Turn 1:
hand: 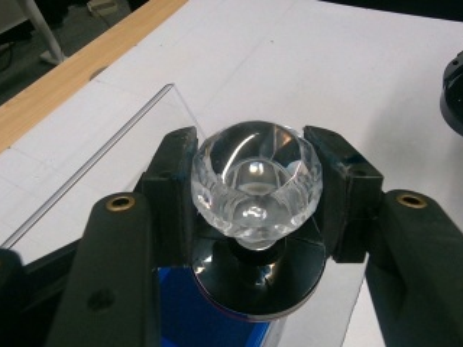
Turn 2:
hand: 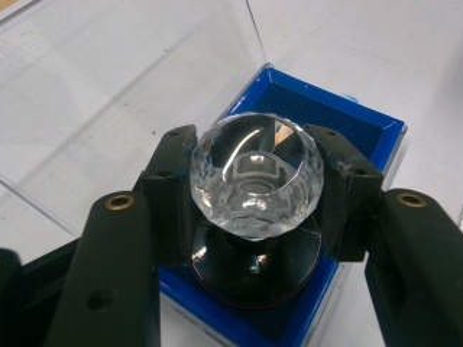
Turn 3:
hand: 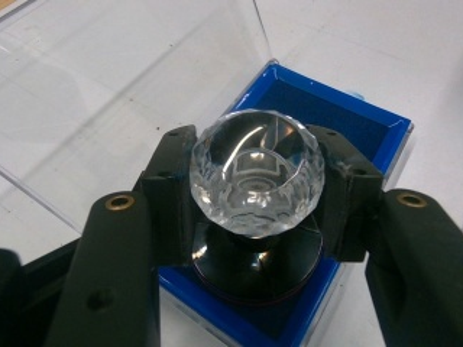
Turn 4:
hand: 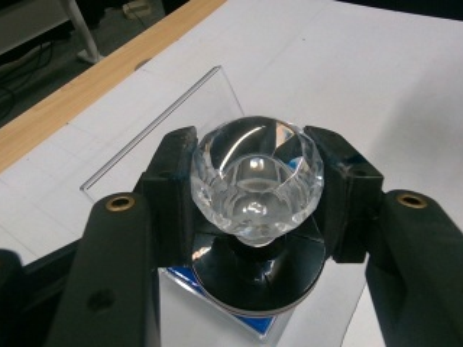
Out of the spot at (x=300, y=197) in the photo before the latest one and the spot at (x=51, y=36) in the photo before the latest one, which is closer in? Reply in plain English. The spot at (x=300, y=197) in the photo before the latest one is in front.
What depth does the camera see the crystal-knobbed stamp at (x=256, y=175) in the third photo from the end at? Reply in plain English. It's 4 inches away.
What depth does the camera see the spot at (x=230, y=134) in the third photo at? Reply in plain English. The spot at (x=230, y=134) in the third photo sits about 4 inches away.
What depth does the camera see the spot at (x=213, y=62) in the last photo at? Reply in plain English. About 16 inches.
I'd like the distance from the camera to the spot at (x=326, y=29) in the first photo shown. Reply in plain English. Roughly 16 inches from the viewpoint.
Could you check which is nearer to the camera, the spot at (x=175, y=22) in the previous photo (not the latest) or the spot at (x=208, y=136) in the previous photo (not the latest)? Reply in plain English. The spot at (x=208, y=136) in the previous photo (not the latest), it seems.
